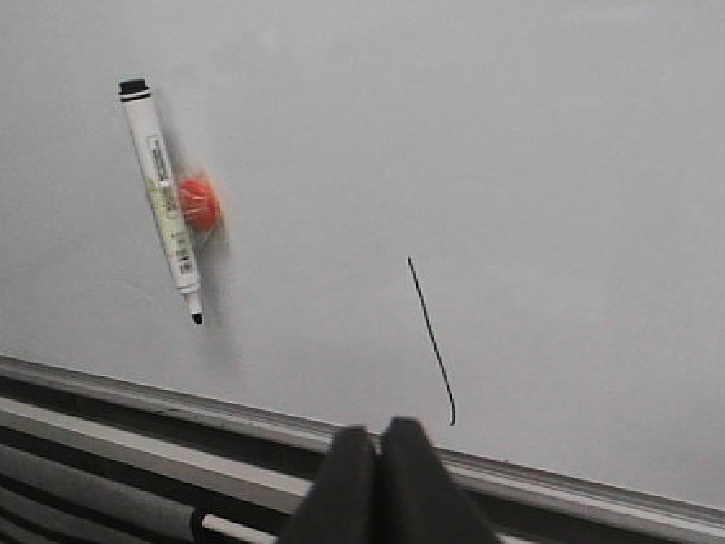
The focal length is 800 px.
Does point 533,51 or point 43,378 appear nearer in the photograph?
point 533,51

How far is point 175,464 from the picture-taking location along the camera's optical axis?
575 mm

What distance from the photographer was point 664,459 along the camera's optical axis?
0.340 metres

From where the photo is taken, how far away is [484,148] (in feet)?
1.081

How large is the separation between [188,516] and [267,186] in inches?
12.10

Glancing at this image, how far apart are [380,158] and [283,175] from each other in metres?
0.061

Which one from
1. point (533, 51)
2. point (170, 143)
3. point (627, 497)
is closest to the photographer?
point (533, 51)

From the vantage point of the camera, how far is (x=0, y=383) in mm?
716

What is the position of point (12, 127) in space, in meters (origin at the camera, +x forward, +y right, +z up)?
(0.516, -0.220, 0.091)

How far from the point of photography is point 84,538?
71.1 centimetres

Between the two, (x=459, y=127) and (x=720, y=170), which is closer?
(x=720, y=170)

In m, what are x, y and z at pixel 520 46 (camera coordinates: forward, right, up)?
(0.304, 0.060, 0.086)

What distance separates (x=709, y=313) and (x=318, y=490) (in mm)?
251

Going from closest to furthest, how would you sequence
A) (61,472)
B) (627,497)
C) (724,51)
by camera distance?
(724,51) → (627,497) → (61,472)

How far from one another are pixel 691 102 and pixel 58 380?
501 millimetres

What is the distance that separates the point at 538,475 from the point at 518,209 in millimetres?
135

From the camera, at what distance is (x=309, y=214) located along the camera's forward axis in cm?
40.0

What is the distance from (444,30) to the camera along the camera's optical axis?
1.048ft

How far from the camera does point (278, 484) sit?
514mm

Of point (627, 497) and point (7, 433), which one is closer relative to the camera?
point (627, 497)

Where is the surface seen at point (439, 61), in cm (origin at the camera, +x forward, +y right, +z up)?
(32.6, 3.1, 8.6)

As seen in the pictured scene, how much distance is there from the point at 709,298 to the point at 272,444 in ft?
0.972

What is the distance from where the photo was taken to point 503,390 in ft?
1.228
